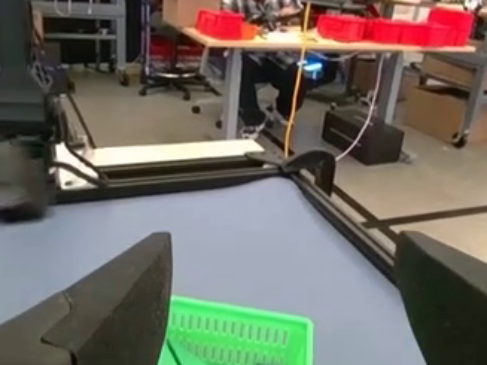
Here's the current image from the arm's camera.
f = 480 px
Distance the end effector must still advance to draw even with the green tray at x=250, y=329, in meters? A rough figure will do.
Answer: 0.21 m
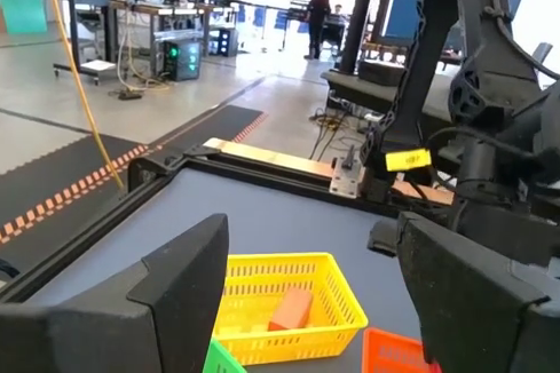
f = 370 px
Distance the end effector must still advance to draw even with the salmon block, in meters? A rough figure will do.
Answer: 0.23 m
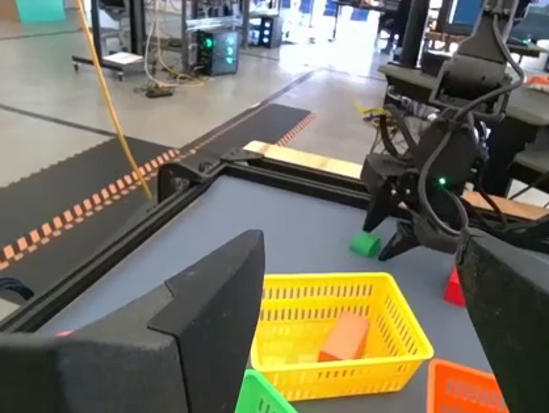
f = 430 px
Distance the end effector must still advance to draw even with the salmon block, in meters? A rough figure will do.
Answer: 0.22 m
